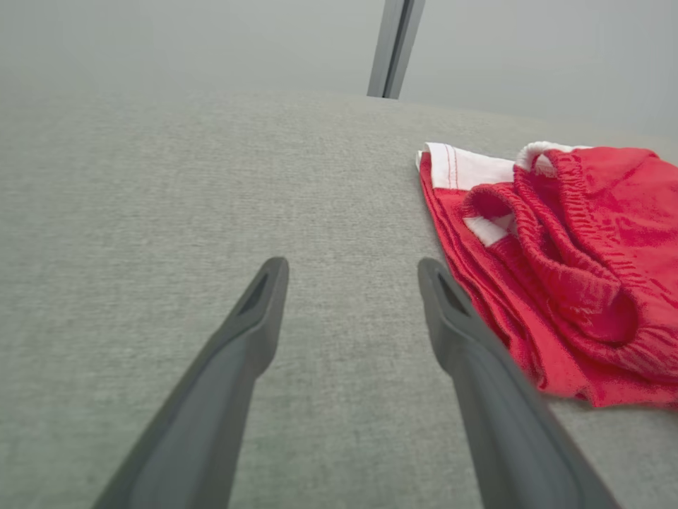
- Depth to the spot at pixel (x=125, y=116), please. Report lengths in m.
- I'd estimate 0.243 meters.
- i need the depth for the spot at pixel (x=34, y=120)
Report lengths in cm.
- Looks like 22.6 centimeters.
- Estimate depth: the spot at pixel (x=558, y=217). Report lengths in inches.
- About 6.8 inches.
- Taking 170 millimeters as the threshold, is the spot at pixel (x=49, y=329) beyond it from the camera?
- no
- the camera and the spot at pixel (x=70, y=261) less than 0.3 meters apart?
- yes
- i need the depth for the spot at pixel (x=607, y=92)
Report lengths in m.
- Its depth is about 0.654 meters.
